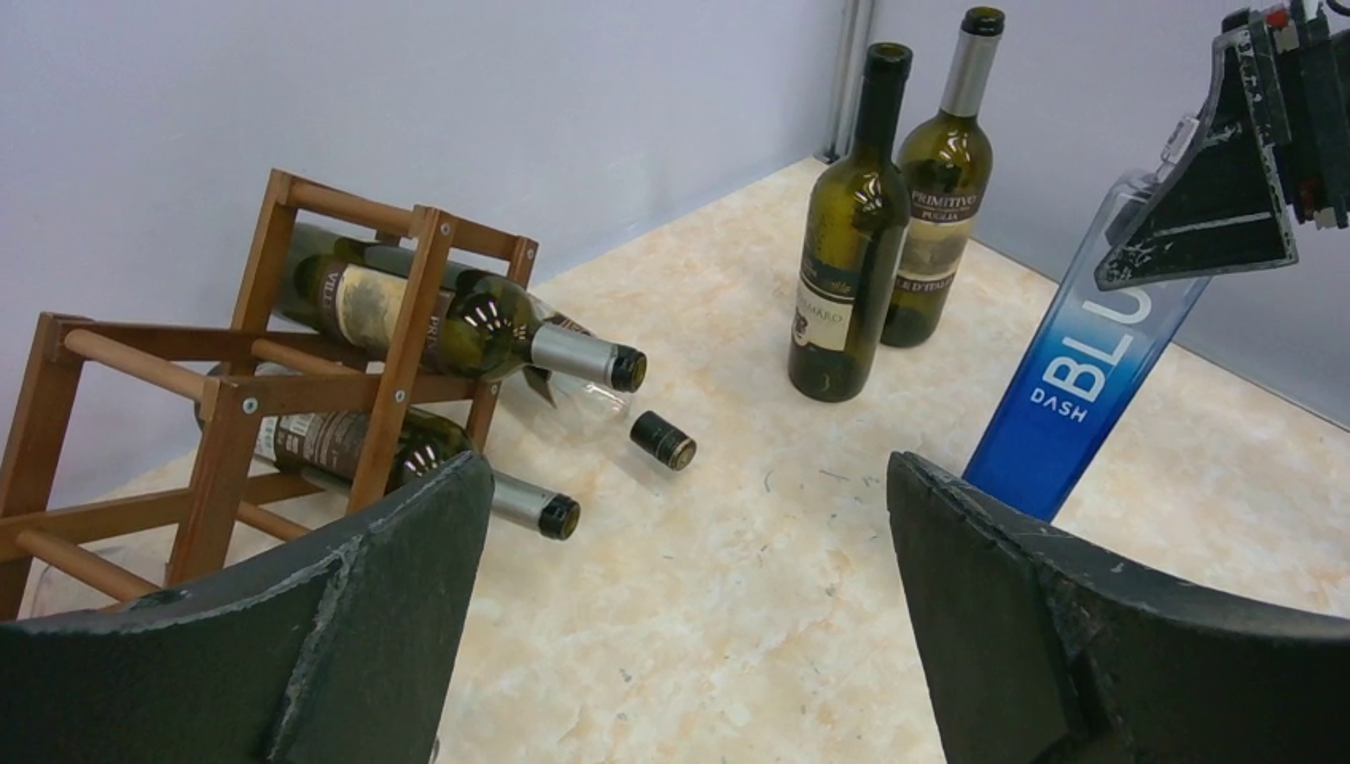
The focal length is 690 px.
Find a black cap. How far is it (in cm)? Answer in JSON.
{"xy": [653, 433], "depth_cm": 53.7}
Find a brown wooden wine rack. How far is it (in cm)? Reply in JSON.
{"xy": [231, 489], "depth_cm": 31.9}
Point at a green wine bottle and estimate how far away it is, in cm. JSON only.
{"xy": [339, 295], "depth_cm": 45.6}
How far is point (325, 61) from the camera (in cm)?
51.4
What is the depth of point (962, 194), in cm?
54.1
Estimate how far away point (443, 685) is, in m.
0.123
